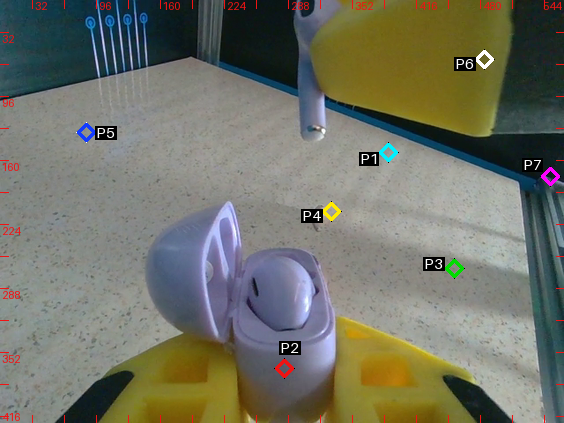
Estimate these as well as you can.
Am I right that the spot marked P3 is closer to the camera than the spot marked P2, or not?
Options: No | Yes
No
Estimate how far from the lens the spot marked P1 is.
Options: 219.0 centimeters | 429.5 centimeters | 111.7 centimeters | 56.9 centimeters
56.9 centimeters
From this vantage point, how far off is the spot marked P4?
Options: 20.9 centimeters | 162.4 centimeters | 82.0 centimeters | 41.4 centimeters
41.4 centimeters
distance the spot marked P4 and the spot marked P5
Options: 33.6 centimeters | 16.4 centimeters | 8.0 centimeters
33.6 centimeters
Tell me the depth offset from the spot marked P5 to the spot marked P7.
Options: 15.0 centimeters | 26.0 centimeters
15.0 centimeters
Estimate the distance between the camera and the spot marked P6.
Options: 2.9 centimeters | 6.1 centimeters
6.1 centimeters
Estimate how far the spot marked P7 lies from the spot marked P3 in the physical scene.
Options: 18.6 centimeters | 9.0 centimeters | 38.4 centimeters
38.4 centimeters
